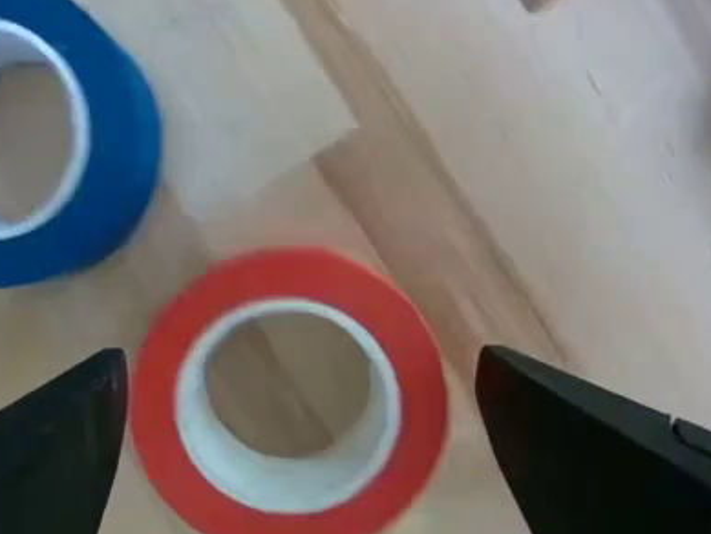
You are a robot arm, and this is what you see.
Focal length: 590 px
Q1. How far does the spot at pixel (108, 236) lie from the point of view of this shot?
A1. The camera is separated from the spot at pixel (108, 236) by 115 millimetres.

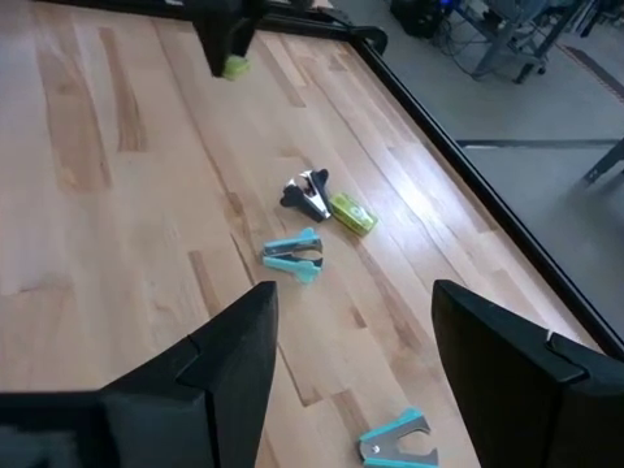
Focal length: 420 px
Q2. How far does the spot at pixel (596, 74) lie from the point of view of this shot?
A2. The camera is separated from the spot at pixel (596, 74) by 4039 millimetres.

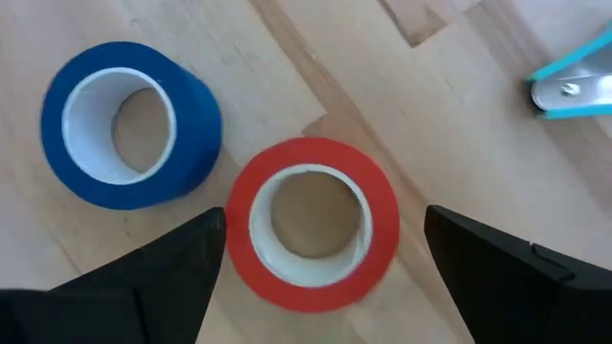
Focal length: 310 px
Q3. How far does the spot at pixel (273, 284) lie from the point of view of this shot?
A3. The camera is separated from the spot at pixel (273, 284) by 113 millimetres.

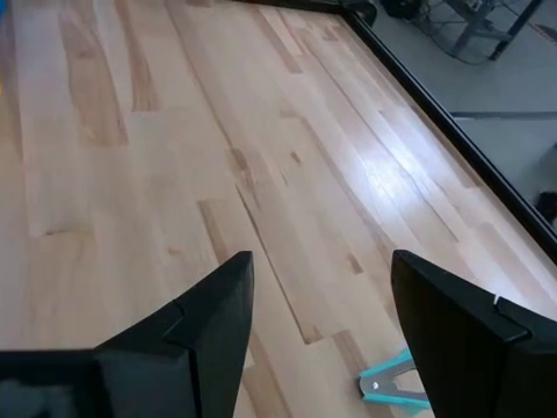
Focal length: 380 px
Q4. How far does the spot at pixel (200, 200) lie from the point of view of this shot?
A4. The camera is separated from the spot at pixel (200, 200) by 360 millimetres.

